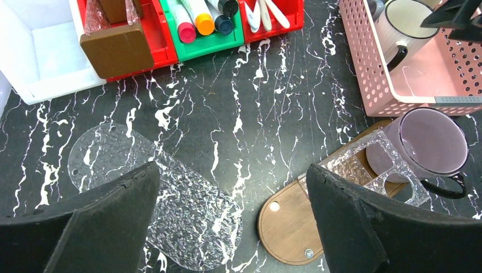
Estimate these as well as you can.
Give me the side offset to the purple mug at [426, 136], measured from the fingertips.
[A] 27 cm right
[B] 27 cm left
A
how far sideways is the cream ribbed mug at [404, 37] from the tool tip
[A] 26 cm right
[B] 26 cm left
A
How far is the purple mug at [426, 136] in front of your fingers, counting only the direction they point?
[A] 8 cm
[B] 14 cm
[C] 5 cm
B
What is the depth gap between the gripper fingertips and the cream ribbed mug at [404, 37], along the approach direction only?
[A] 44 cm
[B] 18 cm
[C] 28 cm
[D] 69 cm
C
